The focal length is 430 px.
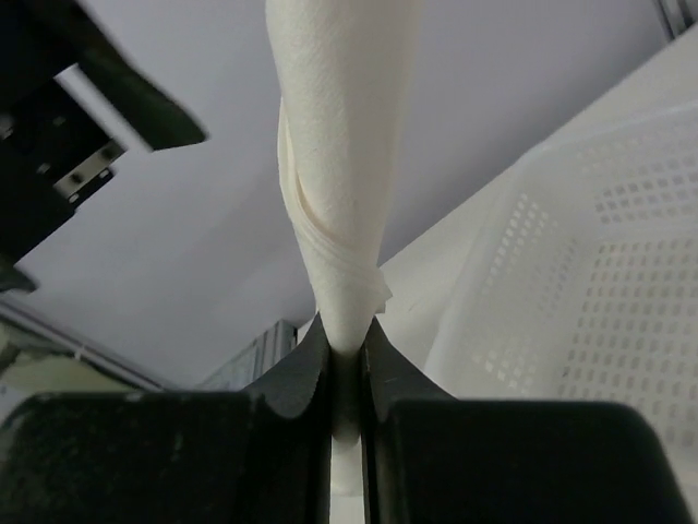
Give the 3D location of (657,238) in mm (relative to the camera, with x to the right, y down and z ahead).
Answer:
(261, -23, 363)

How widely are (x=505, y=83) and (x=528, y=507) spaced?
635mm

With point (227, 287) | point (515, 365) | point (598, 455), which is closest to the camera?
point (598, 455)

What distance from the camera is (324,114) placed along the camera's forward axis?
0.080 metres

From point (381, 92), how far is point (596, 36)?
0.621m

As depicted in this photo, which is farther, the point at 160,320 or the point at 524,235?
the point at 160,320

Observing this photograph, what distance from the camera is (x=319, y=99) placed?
0.079 meters

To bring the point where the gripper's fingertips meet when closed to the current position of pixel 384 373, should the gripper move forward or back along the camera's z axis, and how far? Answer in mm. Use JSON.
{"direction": "back", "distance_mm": 62}

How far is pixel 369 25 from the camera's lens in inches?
2.90

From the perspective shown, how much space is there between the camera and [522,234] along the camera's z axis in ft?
1.219

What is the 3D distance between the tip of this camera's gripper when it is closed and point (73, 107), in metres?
0.180

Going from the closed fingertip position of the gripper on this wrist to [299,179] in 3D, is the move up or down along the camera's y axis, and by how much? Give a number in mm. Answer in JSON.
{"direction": "up", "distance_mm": 35}

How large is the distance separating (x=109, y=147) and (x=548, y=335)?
35.0 cm

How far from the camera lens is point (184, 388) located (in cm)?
86.1

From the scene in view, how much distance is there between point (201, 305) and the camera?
0.747 m

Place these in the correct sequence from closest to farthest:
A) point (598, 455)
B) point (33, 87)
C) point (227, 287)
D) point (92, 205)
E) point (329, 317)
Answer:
1. point (598, 455)
2. point (329, 317)
3. point (33, 87)
4. point (92, 205)
5. point (227, 287)

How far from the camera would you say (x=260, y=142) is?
1.953ft

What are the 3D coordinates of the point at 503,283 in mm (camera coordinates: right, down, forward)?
(123, 15, 351)

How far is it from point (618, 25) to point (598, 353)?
1.494 ft

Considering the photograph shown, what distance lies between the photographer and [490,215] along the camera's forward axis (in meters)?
0.374

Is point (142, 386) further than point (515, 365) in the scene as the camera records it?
Yes

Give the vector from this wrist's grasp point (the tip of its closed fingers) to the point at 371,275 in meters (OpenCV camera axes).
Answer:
(0.005, -0.014, -0.049)

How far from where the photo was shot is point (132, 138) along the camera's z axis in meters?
0.577

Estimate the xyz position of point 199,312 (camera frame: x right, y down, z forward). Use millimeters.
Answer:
(-275, 85, 757)

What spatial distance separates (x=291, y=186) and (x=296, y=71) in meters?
0.024

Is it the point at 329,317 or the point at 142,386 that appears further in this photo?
the point at 142,386

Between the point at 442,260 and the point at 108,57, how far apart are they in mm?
449
